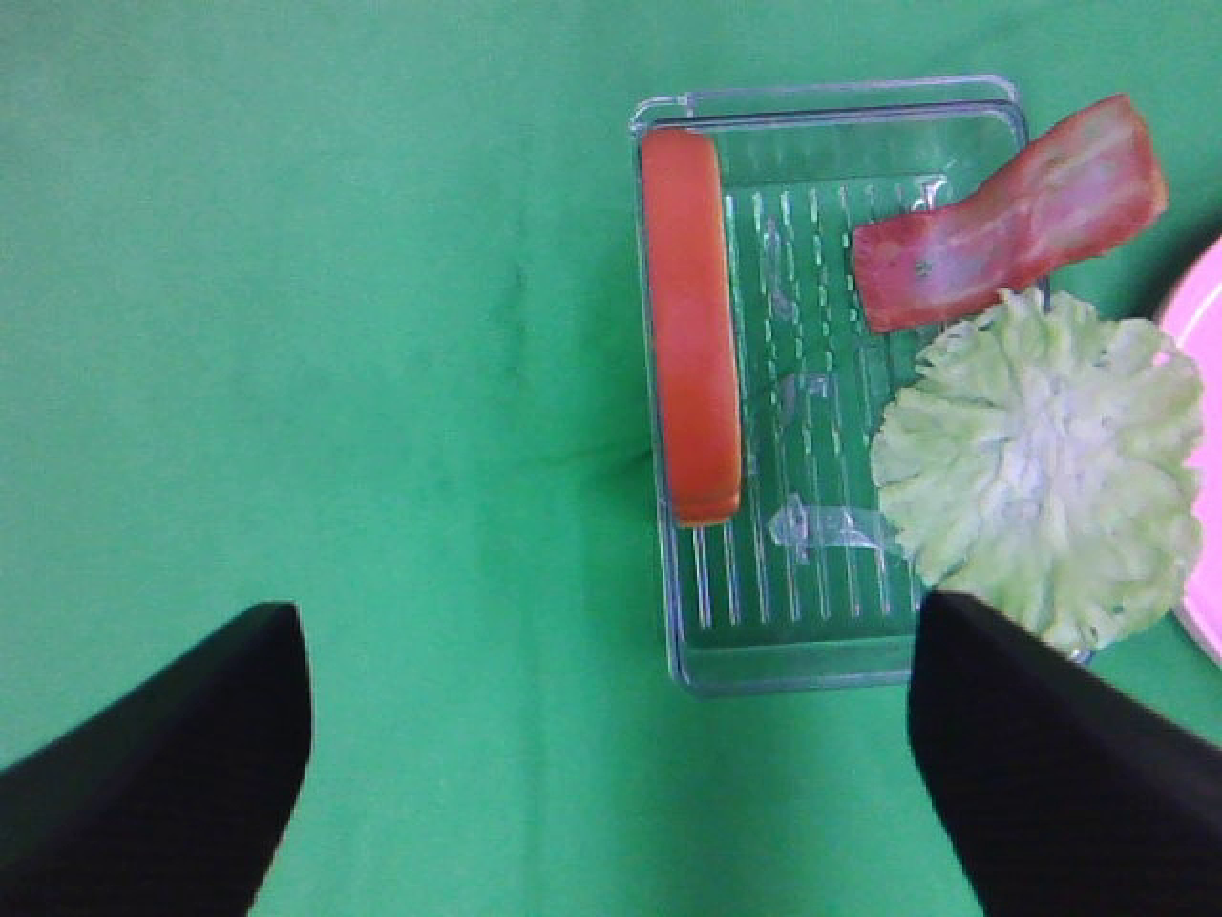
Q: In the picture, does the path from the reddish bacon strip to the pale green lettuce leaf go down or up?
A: Down.
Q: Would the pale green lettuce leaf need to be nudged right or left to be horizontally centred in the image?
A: Left.
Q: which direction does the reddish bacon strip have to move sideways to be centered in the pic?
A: Left.
